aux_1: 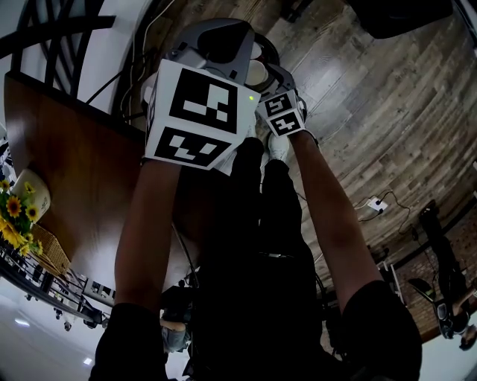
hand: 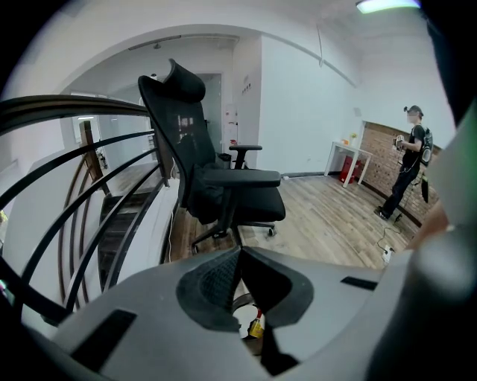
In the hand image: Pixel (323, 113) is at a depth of 4.7 feet.
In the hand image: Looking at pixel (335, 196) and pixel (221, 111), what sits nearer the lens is pixel (335, 196).
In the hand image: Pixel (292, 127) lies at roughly 4.9 feet from the camera.
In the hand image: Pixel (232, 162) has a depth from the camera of 7.1 feet.
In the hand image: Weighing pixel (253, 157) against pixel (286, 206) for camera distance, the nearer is pixel (286, 206).
